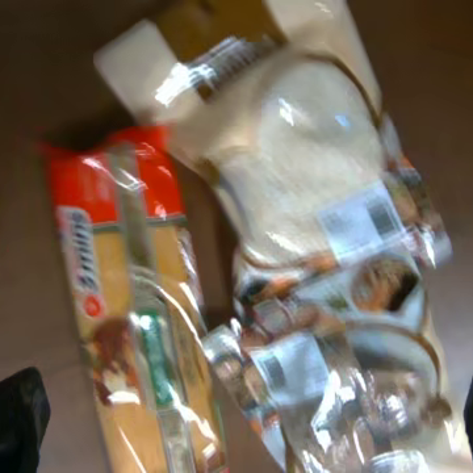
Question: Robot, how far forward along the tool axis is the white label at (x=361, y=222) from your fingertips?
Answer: 19.0 centimetres

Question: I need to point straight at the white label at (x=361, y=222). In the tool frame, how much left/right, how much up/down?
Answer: right 6.8 centimetres, down 3.9 centimetres

